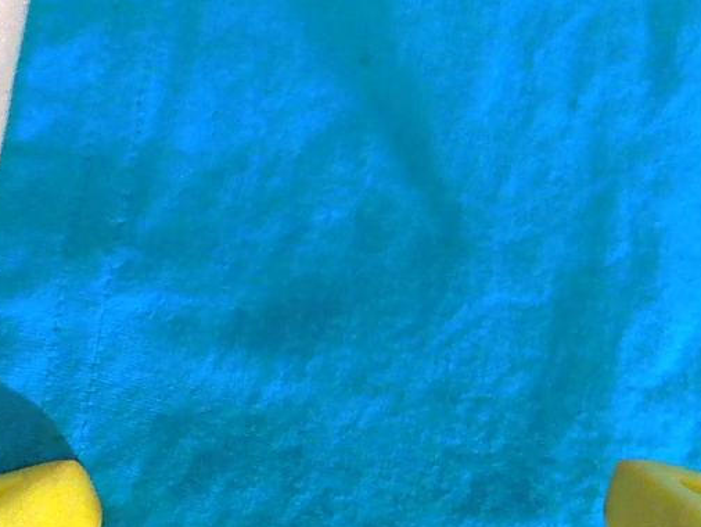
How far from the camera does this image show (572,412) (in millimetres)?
107

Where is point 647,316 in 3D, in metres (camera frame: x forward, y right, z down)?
(0.111, 0.060, 0.011)

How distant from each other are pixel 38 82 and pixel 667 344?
0.416 feet

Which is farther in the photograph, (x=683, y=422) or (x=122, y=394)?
(x=683, y=422)

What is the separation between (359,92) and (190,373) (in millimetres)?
58

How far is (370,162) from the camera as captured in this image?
0.099 meters

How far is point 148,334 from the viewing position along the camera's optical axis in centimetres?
9.0

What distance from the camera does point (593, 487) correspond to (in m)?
0.108

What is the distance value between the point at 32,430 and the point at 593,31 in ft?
0.413

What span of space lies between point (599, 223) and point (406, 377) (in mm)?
49

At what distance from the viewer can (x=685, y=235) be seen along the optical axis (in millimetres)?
114

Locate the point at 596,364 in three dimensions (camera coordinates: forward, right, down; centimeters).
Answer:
(10.8, 4.9, 2.0)

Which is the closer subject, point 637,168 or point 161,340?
point 161,340

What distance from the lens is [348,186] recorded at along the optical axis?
98mm

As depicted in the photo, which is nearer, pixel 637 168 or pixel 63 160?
pixel 63 160

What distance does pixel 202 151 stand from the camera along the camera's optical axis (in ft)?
0.305

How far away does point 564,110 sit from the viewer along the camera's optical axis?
108 mm

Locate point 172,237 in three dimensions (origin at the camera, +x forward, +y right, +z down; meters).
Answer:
(0.092, -0.030, -0.004)

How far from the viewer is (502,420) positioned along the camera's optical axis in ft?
0.341

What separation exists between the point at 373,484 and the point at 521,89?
7.9 cm

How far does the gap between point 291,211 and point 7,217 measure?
4.6cm
